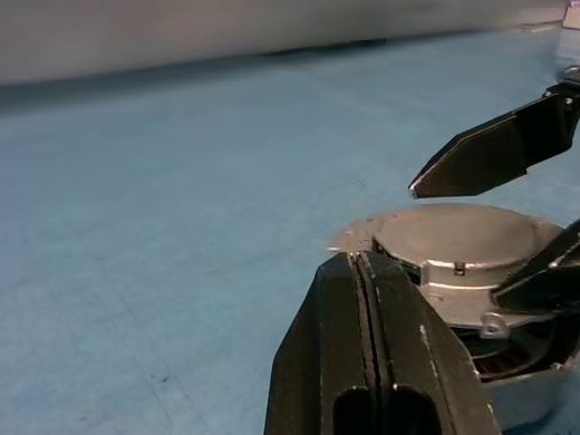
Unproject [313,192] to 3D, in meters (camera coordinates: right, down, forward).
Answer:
(0.014, -0.015, 0.260)

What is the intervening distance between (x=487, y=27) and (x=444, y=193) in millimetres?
789

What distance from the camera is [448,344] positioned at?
2.66 inches

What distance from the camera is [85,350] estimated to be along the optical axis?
16.5 centimetres

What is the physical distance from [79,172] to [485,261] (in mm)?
254

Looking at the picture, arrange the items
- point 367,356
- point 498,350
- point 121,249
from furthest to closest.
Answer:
point 121,249, point 498,350, point 367,356

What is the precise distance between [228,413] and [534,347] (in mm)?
95

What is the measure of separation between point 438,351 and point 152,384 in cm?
11.7

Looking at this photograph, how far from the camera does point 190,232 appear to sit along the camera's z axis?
8.98 inches

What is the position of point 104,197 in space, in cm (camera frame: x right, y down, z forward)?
(-10.6, -1.1, 25.8)

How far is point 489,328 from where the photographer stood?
107 mm

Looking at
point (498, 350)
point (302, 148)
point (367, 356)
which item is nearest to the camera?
point (367, 356)

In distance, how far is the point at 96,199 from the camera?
0.26 metres

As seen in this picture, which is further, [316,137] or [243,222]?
[316,137]

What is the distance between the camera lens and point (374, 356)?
2.60 inches

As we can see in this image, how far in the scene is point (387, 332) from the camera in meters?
0.07

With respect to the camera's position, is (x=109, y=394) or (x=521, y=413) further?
(x=109, y=394)

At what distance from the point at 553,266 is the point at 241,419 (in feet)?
0.34

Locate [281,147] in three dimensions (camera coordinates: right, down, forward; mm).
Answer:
(-6, -50, 316)

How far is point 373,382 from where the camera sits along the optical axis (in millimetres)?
62

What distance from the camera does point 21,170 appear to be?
28.7 centimetres
